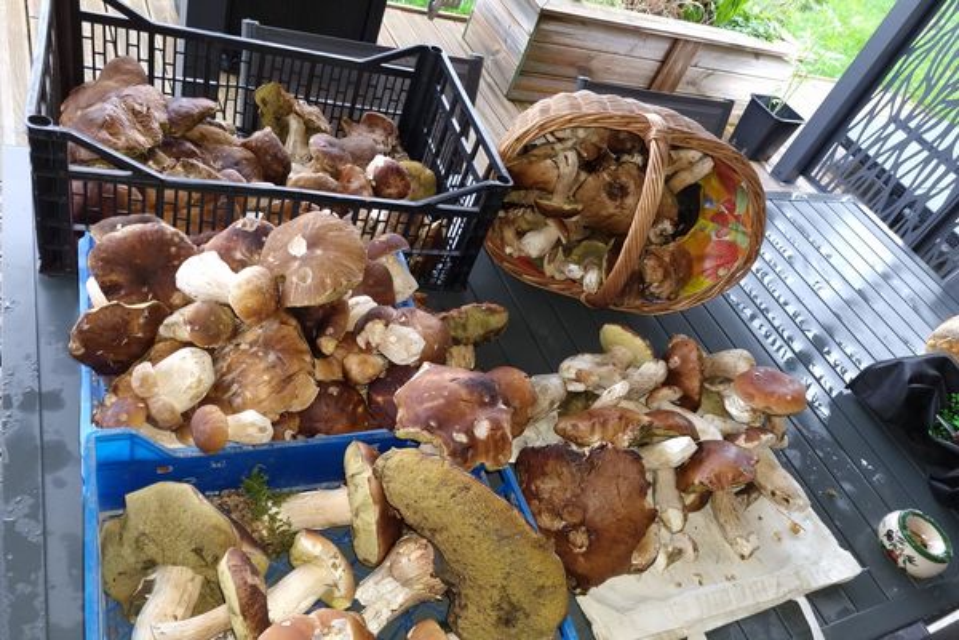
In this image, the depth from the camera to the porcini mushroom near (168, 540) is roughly 85.6cm.
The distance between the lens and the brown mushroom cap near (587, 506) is 102.6cm.
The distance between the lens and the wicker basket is 120.5cm.
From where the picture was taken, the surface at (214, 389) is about 96.9cm away.
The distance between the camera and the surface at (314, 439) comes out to 97.8cm.
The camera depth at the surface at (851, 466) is 135.9cm.
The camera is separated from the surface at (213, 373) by 96.2cm.
